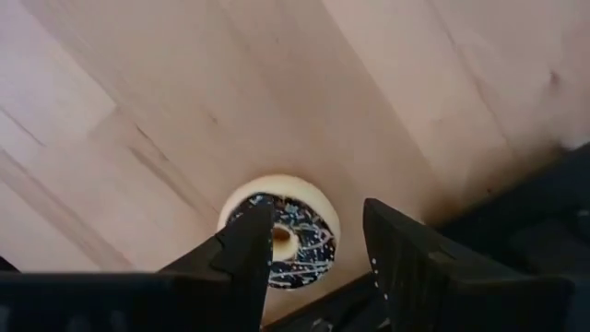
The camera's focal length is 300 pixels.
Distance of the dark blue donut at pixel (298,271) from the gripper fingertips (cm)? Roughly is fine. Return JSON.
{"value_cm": 10}
